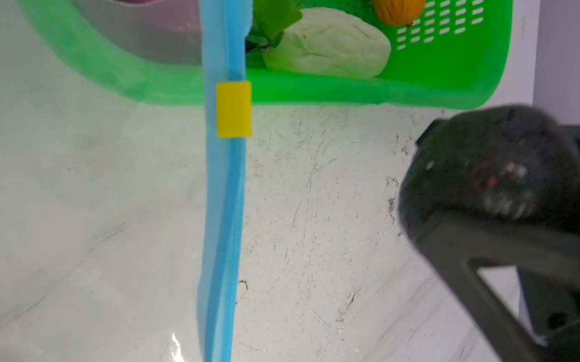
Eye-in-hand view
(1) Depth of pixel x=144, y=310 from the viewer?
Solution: Roughly 22.5 cm.
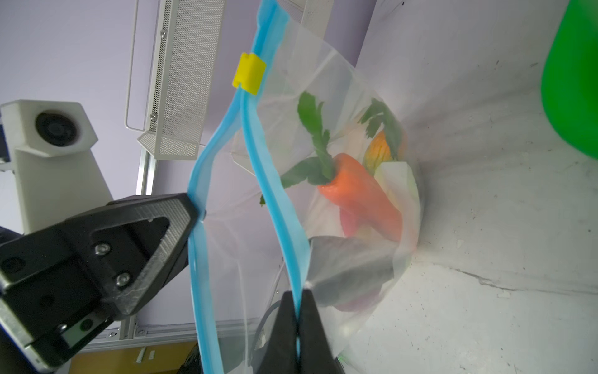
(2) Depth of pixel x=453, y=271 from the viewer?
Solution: Roughly 24.8 cm.
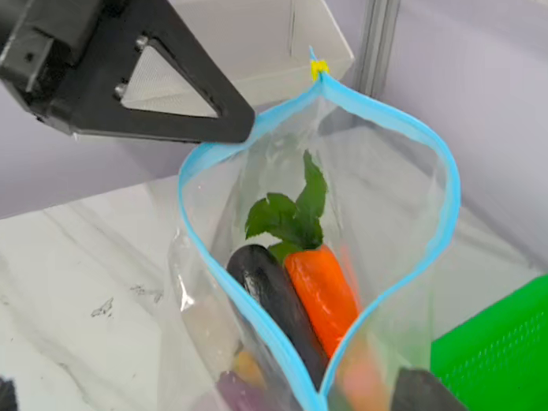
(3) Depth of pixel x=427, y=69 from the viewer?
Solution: Roughly 77.3 cm.
